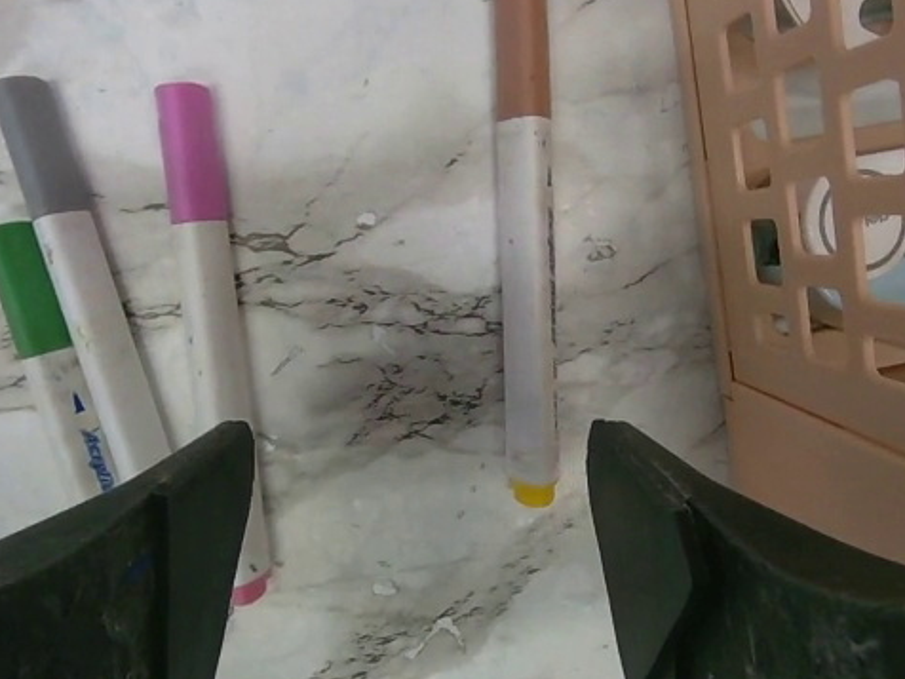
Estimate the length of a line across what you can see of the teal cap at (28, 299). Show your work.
Real span ≈ 3.0 cm
Edge pixels: (2, 222), (46, 352)
Span in the image = √((46 - 2)² + (352 - 222)²) = 137 px
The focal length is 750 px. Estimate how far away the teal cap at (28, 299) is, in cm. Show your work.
Distance = focal length × real span / span in the image = 750 × 3.0 / 137 = 16.4 cm
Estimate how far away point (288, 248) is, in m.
0.179
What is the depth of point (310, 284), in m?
0.181
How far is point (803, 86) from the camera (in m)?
0.142
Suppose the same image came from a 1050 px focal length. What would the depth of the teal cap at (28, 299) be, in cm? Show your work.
Distance = focal length × real span / span in the image = 1050 × 3.0 / 137 = 23.0 cm
